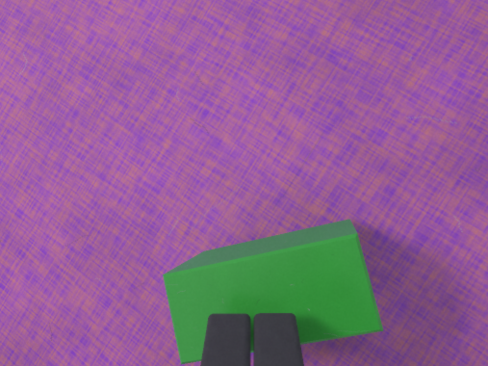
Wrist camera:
Q1. If the jaws kept going straight ahead, would they pass within 3.3cm of the block?
(A) Yes
(B) No
A1. (A)

